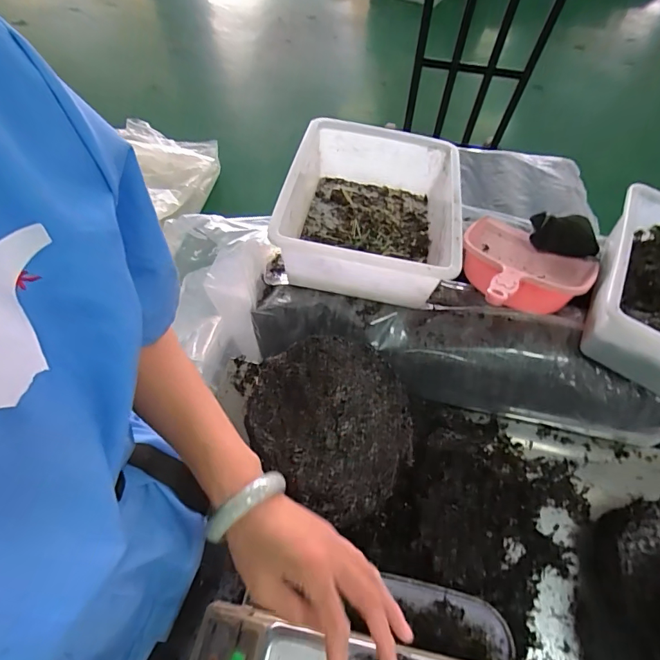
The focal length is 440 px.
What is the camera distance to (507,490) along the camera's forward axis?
2.302 feet

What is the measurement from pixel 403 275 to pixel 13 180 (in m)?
0.476

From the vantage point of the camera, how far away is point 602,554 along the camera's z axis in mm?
665

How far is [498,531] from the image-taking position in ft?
2.170

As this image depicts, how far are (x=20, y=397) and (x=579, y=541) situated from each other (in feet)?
2.504

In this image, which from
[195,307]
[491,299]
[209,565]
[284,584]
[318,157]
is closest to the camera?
[284,584]

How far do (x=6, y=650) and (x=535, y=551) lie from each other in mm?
670

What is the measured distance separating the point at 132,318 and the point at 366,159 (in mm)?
679

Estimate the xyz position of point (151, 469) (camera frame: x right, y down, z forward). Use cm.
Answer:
(-17.5, 13.6, 43.6)

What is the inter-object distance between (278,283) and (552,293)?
0.426 metres

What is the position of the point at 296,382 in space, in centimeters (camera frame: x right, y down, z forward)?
(-4.2, 6.7, 56.6)

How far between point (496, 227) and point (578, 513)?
51.0cm

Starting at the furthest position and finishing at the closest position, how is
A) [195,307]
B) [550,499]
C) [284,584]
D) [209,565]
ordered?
1. [195,307]
2. [550,499]
3. [209,565]
4. [284,584]

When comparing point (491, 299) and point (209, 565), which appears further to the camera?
point (209, 565)

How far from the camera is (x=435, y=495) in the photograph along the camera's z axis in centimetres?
67.6

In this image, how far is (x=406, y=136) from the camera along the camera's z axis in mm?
803

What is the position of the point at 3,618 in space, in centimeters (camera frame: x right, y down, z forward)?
(-15.1, 13.3, 20.8)

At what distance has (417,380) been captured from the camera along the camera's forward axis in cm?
72.0

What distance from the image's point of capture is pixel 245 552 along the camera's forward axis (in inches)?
12.96

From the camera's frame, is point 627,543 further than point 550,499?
No

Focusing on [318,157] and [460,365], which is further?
[318,157]

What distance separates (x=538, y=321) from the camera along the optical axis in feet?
2.263

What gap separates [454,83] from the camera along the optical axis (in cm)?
164.0
